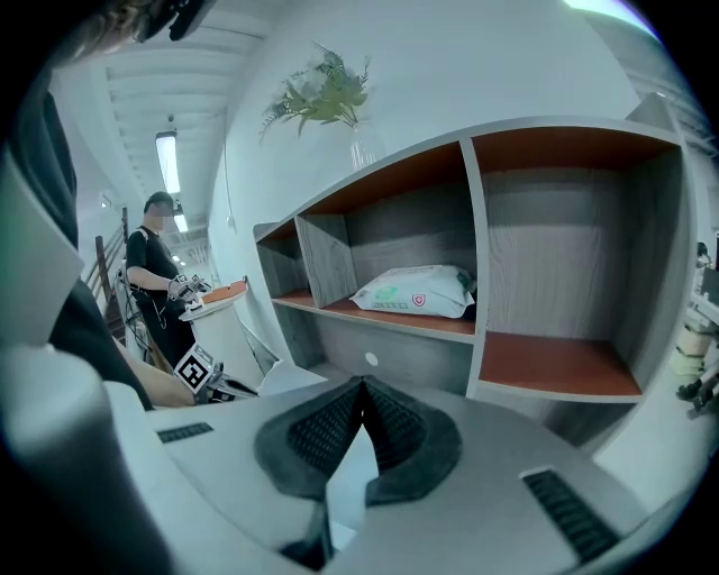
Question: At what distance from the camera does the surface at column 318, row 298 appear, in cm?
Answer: roughly 36.7 cm

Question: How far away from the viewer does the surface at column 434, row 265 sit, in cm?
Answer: roughly 28.6 cm

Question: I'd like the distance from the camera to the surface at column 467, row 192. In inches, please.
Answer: roughly 8.9 in

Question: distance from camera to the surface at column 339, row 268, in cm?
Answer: roughly 40.9 cm

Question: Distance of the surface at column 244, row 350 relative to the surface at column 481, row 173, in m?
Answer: roughly 1.465 m

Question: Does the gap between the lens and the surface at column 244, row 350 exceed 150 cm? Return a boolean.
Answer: false

